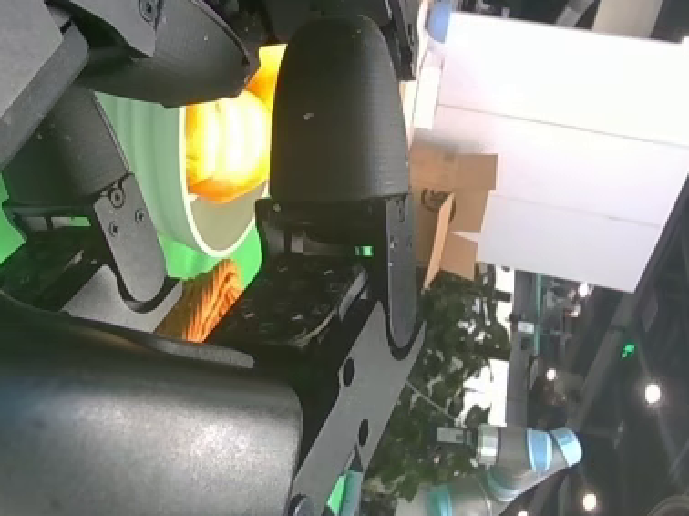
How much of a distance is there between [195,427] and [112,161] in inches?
4.06

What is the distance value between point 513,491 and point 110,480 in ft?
4.490

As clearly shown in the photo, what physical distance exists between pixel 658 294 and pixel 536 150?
279.0cm

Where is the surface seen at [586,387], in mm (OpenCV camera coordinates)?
(1647, 882, 4970)

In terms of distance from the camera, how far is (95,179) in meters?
0.172

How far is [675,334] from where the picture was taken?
4477mm

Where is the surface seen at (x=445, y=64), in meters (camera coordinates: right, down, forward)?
(0.322, -0.620, 2.267)

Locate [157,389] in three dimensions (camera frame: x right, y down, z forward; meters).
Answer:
(-0.023, 0.016, 0.089)

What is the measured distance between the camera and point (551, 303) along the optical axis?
4.893 m

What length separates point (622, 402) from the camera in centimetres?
494.9

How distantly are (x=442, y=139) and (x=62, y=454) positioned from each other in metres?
2.440

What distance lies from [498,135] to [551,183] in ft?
0.847

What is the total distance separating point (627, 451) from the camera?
4884mm

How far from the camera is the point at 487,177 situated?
240.4 centimetres

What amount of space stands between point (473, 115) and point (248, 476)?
7.738 ft

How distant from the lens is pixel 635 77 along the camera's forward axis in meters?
2.151

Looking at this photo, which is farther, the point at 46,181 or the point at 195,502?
the point at 46,181

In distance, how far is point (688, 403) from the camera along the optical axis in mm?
4258

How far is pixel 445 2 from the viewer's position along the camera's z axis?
208.6cm
